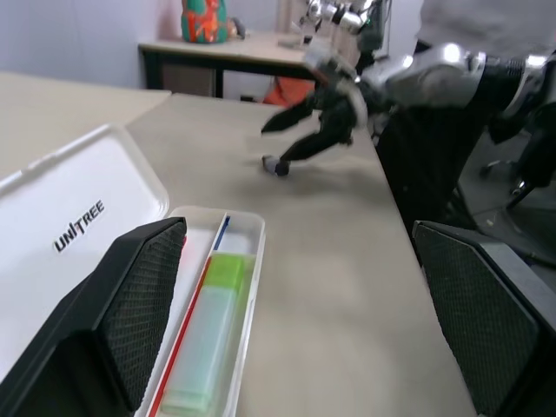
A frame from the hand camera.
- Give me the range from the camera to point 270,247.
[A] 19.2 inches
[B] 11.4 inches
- B
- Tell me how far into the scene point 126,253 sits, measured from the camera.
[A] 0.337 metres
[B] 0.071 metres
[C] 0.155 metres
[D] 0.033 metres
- B
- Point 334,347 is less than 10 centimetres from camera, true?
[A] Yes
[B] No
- B
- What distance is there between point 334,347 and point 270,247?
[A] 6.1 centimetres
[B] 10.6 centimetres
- B
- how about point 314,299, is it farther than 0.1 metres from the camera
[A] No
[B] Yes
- B
